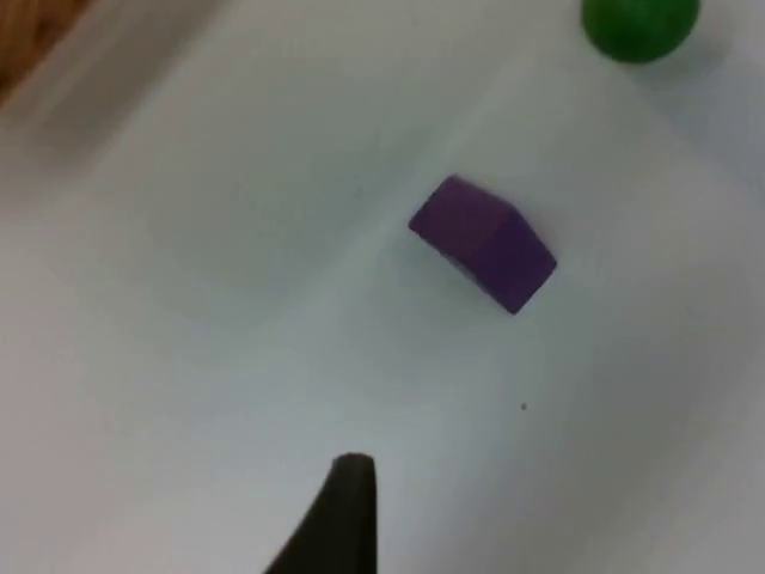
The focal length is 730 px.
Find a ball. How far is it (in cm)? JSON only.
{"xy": [640, 24], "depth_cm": 27.6}
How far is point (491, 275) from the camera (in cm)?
27.9
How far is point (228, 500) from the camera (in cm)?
29.8
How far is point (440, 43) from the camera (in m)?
0.31
